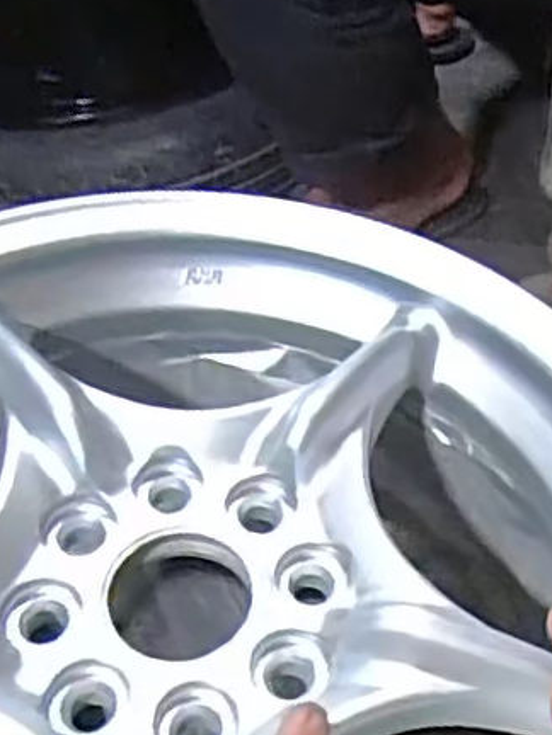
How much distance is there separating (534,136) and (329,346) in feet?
1.831

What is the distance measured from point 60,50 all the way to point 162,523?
665 mm

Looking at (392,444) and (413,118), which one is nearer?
(392,444)

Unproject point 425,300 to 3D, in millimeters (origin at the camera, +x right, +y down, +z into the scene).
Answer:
(71, -32, 486)

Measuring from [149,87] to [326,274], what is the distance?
0.562 meters

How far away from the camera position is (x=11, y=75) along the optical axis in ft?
2.910

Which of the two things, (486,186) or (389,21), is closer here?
(389,21)

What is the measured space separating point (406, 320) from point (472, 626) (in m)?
0.172

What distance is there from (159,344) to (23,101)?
0.447 m

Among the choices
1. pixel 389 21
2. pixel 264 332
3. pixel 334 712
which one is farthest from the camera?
pixel 389 21

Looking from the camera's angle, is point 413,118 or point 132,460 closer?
point 132,460

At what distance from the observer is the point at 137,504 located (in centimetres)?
41.7

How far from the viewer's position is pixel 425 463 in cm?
52.6

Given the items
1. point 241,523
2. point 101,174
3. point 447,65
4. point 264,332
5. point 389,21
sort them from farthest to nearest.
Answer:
point 447,65
point 101,174
point 389,21
point 264,332
point 241,523

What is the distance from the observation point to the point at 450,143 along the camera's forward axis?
937mm

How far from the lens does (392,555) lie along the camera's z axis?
390mm

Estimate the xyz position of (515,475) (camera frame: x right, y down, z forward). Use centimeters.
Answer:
(11.1, 5.0, 47.2)

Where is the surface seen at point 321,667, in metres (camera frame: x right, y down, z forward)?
(0.017, 0.109, 0.377)

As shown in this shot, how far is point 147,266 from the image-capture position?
0.497m

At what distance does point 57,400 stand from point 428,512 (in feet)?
0.698

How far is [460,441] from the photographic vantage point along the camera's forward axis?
0.500 metres

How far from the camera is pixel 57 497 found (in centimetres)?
41.4

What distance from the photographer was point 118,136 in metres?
0.883
